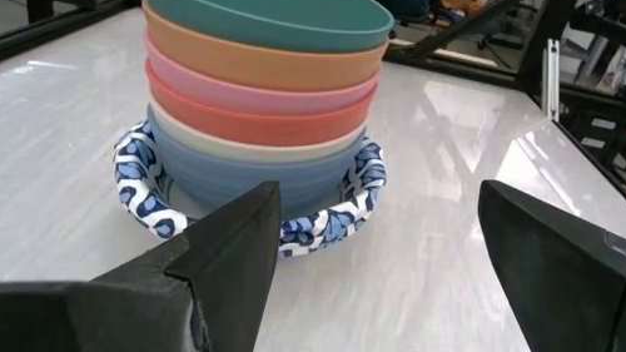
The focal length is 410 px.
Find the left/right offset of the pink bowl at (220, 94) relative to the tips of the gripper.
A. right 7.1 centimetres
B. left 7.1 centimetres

B

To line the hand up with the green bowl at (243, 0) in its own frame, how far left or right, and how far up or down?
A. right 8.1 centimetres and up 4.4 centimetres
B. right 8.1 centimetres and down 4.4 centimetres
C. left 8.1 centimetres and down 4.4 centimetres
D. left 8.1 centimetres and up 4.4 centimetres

D

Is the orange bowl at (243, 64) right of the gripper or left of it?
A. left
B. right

A

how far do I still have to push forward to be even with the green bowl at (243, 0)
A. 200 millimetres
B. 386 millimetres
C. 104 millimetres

A

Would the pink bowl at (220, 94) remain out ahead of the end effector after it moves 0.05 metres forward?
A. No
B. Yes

B

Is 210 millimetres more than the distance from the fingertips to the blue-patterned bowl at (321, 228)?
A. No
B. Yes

B

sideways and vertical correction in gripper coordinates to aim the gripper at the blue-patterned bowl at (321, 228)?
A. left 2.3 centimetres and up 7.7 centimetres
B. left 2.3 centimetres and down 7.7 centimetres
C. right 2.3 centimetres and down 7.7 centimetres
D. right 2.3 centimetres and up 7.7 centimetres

B

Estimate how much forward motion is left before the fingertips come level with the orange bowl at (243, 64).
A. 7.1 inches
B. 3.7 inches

B

